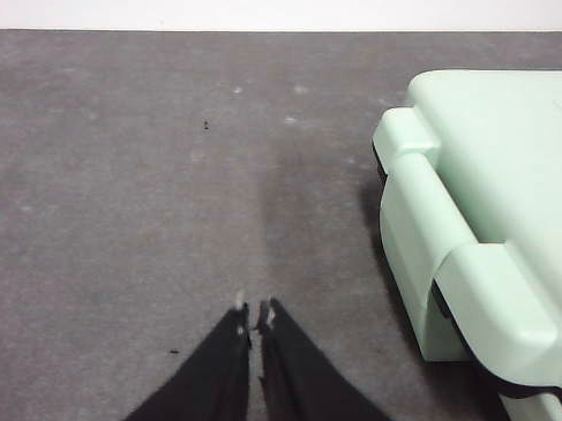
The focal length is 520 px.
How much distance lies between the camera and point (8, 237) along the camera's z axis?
0.322 m

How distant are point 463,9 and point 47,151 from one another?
558 millimetres

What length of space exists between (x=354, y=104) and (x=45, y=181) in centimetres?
28.6

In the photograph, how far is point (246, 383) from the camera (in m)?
0.113

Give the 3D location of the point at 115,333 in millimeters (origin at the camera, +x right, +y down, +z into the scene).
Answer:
(-84, 63, 265)

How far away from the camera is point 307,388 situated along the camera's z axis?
8.3 cm

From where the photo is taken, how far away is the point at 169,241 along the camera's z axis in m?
0.325

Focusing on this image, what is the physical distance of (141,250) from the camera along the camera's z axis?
1.041ft

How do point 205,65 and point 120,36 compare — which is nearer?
point 205,65

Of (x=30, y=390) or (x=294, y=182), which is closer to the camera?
(x=30, y=390)

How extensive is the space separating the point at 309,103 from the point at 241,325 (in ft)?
1.366

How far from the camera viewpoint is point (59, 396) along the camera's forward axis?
0.770 feet

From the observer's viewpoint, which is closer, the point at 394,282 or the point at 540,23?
the point at 394,282

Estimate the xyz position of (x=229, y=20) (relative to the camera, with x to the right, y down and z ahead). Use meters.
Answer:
(-0.068, -0.250, 0.678)

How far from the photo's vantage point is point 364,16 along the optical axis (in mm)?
691

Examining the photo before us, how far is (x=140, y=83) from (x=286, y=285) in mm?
324

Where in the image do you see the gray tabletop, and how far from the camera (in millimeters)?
(87, 192), 365 millimeters

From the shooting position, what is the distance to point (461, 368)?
258 mm
